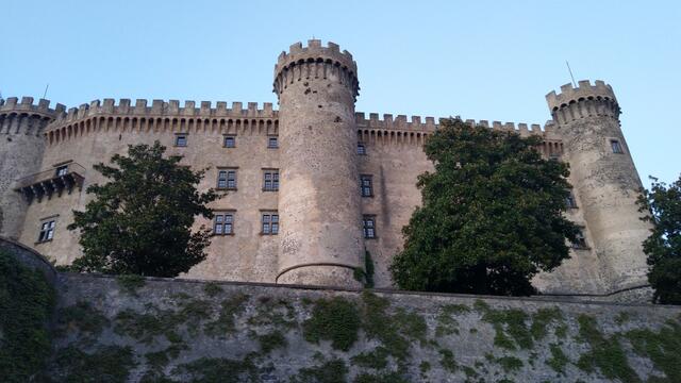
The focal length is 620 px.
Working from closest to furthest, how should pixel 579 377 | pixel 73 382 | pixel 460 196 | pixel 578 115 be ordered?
1. pixel 73 382
2. pixel 579 377
3. pixel 460 196
4. pixel 578 115

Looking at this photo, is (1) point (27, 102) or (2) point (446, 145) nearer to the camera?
(2) point (446, 145)

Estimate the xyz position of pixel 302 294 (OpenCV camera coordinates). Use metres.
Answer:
(-1.37, 3.72, 22.33)

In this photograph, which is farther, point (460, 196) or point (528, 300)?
point (460, 196)

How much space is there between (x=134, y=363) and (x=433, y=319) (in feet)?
34.0

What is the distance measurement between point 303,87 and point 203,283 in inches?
808

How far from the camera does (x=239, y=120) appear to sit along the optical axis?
143 feet

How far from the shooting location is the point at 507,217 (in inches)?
1109

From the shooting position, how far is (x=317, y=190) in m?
35.0

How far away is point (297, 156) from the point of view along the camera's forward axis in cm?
3694

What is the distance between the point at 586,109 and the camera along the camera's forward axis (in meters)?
45.8

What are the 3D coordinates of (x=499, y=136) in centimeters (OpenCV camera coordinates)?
(868, -299, 3366)

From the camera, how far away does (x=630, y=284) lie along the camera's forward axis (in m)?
38.5

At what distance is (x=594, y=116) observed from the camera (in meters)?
45.5

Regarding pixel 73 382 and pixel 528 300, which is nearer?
pixel 73 382

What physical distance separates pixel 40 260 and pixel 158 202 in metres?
8.38

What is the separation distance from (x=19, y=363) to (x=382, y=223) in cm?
2639

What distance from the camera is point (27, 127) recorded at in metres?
43.8

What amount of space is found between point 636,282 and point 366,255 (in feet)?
55.5

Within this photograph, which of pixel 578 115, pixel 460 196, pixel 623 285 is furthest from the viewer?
pixel 578 115

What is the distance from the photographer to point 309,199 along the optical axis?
34719mm

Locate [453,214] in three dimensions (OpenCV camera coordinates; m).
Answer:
(5.42, 1.09, 29.50)

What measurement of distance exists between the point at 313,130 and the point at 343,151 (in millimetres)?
2287
